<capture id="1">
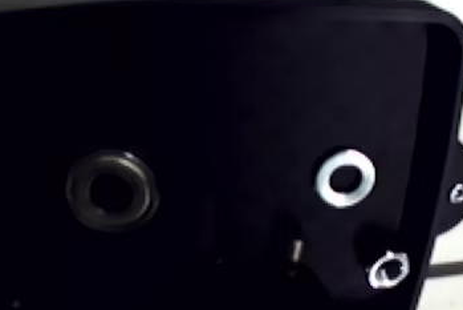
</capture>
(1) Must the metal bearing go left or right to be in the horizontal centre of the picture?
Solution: Right.
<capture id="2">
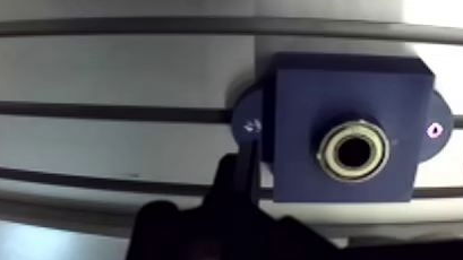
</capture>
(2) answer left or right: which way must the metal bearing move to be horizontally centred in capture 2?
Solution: Left.
